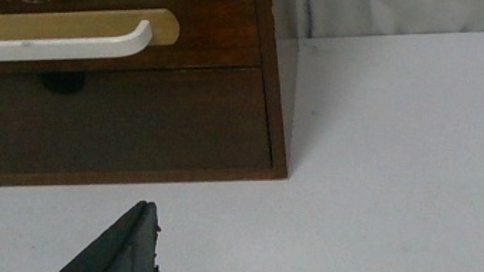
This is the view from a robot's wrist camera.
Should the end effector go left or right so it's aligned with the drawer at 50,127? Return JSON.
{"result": "left"}
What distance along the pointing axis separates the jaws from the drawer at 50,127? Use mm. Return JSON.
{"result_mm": 312}
